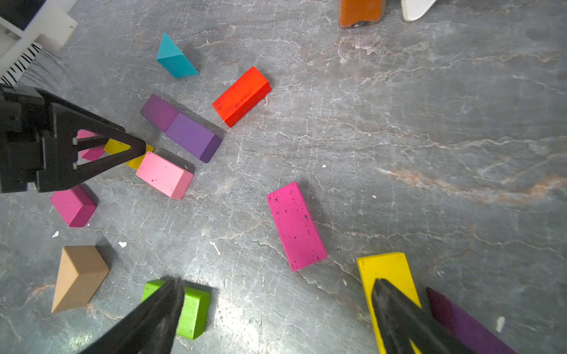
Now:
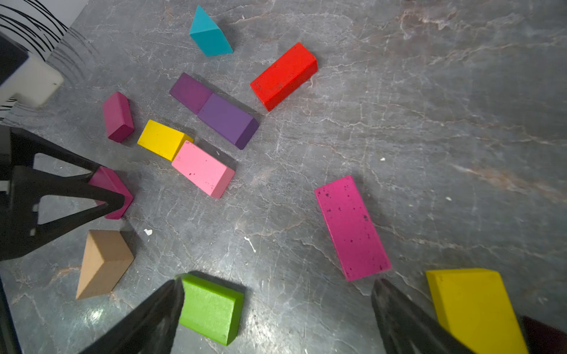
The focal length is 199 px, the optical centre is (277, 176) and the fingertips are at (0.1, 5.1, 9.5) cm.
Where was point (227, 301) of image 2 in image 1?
[193, 299]
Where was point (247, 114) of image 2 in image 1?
[209, 131]
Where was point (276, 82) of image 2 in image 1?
[235, 102]
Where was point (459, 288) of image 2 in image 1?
[376, 269]
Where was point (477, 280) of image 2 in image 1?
[389, 261]
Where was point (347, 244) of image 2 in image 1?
[291, 240]
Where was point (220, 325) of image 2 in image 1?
[187, 321]
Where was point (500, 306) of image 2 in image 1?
[406, 281]
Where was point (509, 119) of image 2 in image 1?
[418, 129]
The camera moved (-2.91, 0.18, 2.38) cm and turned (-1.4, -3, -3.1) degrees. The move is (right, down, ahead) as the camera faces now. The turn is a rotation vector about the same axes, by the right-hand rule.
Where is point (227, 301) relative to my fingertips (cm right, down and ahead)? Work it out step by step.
Match in image 1: (193, 299)
Lens distortion: small
With the camera's turn undone = (193, 299) rotated by (1.4, 3, 3.1) degrees = (200, 286)
Shift in x = 200 - 227 = -27 px
Pixels from centre = 200 - 277 = -77 px
Depth = (focal length * move right - pixels from centre * move ahead) / shift = (199 * (-2.91) - (-77) * 2.38) / (-27) = (-579.09 - (-183.26)) / (-27) = -395.83 / (-27) = 14.7 cm
Right of the camera: about -3.7 cm
Down from the camera: about 8.6 cm
From the fingertips = (right, down, depth) - fingertips = (-3.7, 8.6, 14.7) - (0.1, 5.1, 9.5) = (-3.8, 3.5, 5.2) cm
Between the fingers? no
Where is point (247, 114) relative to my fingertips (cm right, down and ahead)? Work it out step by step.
Match in image 1: (209, 131)
Lens distortion: small
With the camera's turn undone = (209, 131) rotated by (1.4, 3, 3.1) degrees = (223, 123)
Shift in x = 223 - 247 = -24 px
Pixels from centre = 223 - 277 = -54 px
Depth = (focal length * move right - pixels from centre * move ahead) / shift = (199 * (-2.91) - (-54) * 2.38) / (-24) = (-579.09 - (-128.52)) / (-24) = -450.57 / (-24) = 18.8 cm
Right of the camera: about -2.9 cm
Down from the camera: about -5.4 cm
From the fingertips = (right, down, depth) - fingertips = (-2.9, -5.4, 18.8) - (0.1, 5.1, 9.5) = (-3.0, -10.5, 9.3) cm
Between the fingers? no
